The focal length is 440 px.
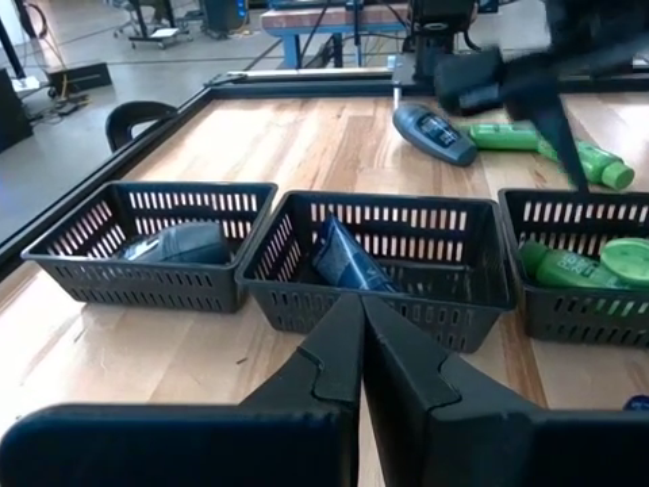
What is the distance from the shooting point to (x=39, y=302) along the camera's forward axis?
1.116 ft

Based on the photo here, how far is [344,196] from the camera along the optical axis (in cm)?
33.4

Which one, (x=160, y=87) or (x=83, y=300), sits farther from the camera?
(x=160, y=87)

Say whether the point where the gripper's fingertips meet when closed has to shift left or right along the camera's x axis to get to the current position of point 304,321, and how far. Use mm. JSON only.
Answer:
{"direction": "left", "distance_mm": 22}

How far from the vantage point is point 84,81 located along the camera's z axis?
4.734m

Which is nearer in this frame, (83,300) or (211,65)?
(83,300)

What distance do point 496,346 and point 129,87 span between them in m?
5.237

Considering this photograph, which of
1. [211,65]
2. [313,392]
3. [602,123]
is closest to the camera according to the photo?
[313,392]

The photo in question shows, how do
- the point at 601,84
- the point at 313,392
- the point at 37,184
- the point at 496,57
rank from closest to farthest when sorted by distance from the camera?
the point at 313,392
the point at 496,57
the point at 601,84
the point at 37,184

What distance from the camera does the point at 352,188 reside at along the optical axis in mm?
462

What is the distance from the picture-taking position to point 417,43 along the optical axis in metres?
0.673

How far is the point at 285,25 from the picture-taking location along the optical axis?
1779 mm

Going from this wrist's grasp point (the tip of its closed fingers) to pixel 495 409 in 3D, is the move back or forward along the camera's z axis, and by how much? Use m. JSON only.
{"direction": "back", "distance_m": 0.053}

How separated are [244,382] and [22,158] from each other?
12.382 ft

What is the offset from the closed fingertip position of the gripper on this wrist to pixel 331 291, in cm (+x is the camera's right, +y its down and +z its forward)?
(-0.5, 0.7, 14.0)

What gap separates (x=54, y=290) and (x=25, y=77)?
17.756 feet

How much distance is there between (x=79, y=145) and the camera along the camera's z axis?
336.6 cm

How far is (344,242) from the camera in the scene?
1.032ft

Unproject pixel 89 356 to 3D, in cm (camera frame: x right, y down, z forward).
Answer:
(-15.7, 7.6, 29.0)

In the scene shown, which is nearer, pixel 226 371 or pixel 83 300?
pixel 226 371

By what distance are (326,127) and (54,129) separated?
400.3cm

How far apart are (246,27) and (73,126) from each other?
310.6 centimetres

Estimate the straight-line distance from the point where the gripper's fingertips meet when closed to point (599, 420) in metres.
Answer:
0.076

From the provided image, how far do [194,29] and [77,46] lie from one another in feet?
4.981

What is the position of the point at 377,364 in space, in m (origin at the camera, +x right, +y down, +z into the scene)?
(0.010, 0.023, 0.084)

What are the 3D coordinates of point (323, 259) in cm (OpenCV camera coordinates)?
(-0.1, 1.2, 33.2)

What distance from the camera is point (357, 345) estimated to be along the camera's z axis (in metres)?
0.078
